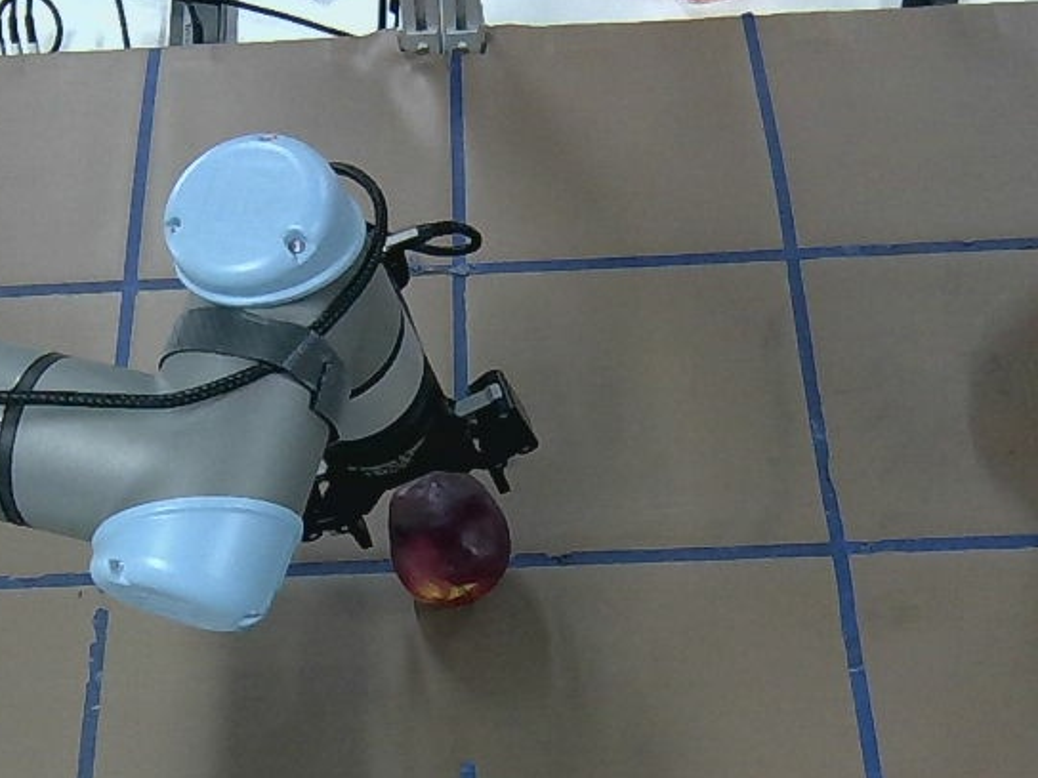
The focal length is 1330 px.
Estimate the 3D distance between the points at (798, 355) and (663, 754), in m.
0.310
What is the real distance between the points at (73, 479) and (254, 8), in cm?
83.0
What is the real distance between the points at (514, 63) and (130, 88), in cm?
31.1
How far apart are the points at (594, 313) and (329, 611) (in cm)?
29.3
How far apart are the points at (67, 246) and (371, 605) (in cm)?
38.3
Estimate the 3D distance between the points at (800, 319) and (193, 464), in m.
0.576
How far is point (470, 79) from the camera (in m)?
1.046
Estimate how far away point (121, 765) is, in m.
0.838
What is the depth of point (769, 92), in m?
1.037
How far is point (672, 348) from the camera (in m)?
0.945
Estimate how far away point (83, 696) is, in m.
0.861
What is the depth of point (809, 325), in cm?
94.8
